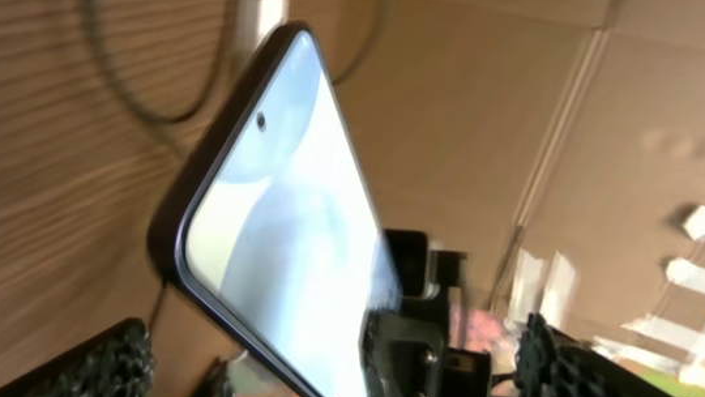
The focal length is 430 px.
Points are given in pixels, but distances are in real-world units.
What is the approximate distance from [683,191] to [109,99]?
2.982ft

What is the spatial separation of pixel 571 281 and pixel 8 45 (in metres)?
0.956

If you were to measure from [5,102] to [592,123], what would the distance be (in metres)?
0.820

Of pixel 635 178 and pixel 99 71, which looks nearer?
pixel 99 71

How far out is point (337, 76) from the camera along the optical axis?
0.813m

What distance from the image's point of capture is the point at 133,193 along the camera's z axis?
12.66 inches

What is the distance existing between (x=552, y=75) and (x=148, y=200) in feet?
2.249

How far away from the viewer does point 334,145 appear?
132mm

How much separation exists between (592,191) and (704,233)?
215 mm

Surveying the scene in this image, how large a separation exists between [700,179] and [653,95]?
7.07 inches

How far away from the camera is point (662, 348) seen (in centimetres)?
90.4

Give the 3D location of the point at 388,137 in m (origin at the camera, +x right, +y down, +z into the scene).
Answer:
(0.071, -0.121, 0.842)

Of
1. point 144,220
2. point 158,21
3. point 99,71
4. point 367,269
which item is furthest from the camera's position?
point 144,220

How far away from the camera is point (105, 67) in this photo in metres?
0.259

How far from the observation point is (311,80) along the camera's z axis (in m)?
0.113

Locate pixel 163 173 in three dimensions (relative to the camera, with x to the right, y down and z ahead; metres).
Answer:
(-0.160, -0.022, 0.353)

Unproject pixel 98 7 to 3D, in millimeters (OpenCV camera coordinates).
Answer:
(-149, -112, 241)

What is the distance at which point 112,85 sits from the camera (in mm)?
269

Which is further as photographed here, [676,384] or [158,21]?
[676,384]

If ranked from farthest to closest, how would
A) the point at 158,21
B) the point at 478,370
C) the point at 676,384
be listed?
the point at 676,384 > the point at 158,21 > the point at 478,370

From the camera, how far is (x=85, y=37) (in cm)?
23.8

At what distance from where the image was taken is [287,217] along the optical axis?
10.7 cm

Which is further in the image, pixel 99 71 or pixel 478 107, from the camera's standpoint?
pixel 478 107
